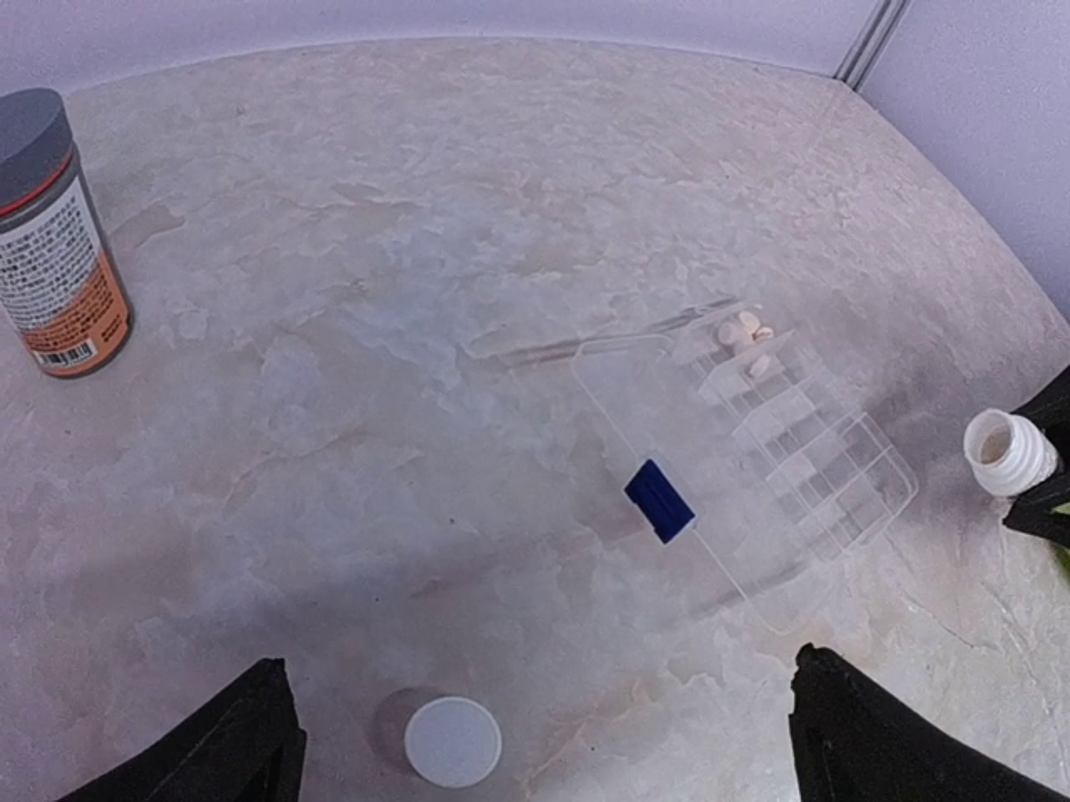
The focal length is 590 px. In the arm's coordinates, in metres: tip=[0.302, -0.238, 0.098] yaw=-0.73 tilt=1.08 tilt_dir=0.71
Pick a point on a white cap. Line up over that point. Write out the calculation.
White cap: pixel (453, 741)
Going straight down, the gripper lands at: (480, 723)
Error right in the image ≈ -0.008 m
Error up in the image ≈ -0.006 m
Image right, in the arm's axes = (cos(yaw), sin(yaw)) = (cos(-0.73), sin(-0.73)) = (0.745, -0.667)
Image up, in the arm's axes = (-sin(yaw), cos(yaw)) = (0.667, 0.745)
Move = error right × image right + error up × image up = -0.008 × (0.745, -0.667) + (-0.006) × (0.667, 0.745) = (-0.010, 0.001) m
Goal = tip + move = (0.302, -0.238) + (-0.010, 0.001) = (0.292, -0.237) m
Distance to move = √((-0.010)² + 0.001²) = 0.010 m
Lined up to begin with (within 0.02 m)? 0.010 < 0.02, so yes
